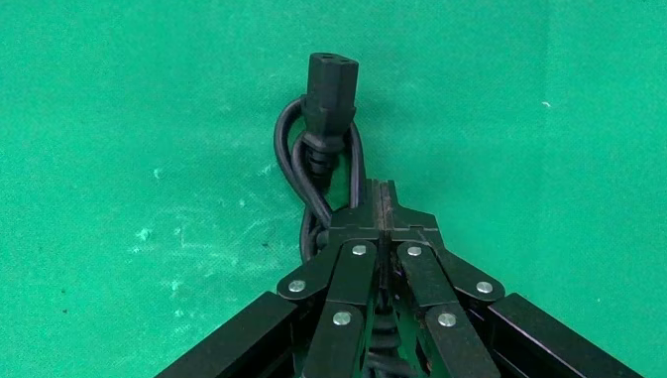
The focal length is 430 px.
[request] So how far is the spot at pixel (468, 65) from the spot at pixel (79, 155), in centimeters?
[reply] My estimate is 19.5 centimeters.
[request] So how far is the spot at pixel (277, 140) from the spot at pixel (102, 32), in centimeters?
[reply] My estimate is 10.1 centimeters.
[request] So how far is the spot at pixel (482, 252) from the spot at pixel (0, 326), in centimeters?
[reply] My estimate is 24.4 centimeters.
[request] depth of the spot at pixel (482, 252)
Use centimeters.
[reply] The spot at pixel (482, 252) sits about 21.5 centimeters away.
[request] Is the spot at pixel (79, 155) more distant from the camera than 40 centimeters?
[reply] No.
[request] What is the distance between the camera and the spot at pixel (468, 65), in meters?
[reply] Approximately 0.209 meters.
